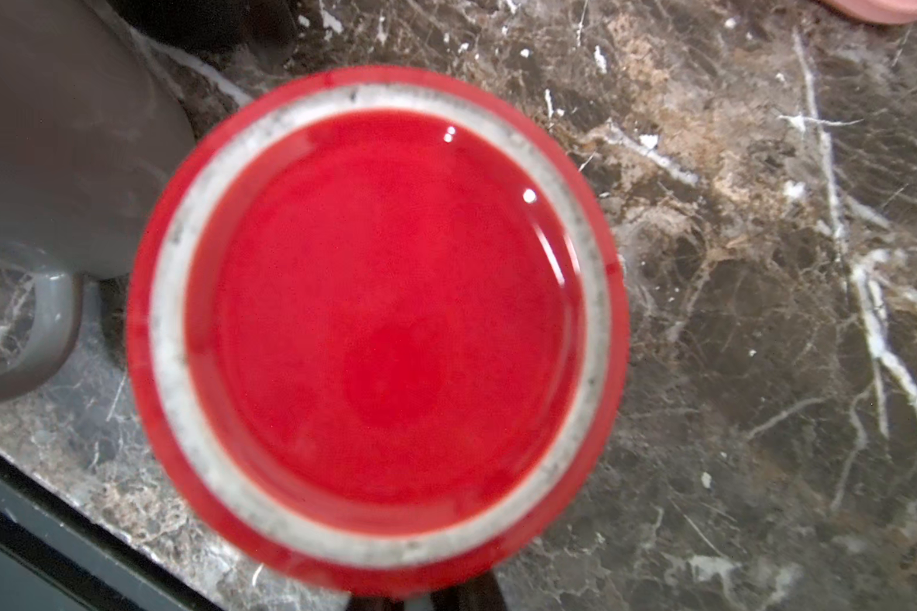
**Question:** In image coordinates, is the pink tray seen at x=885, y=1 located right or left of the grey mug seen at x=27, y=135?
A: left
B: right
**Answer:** B

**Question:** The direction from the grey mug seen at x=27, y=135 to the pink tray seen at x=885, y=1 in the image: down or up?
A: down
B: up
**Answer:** B

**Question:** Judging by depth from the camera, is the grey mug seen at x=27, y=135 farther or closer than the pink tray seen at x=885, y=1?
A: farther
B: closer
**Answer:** B

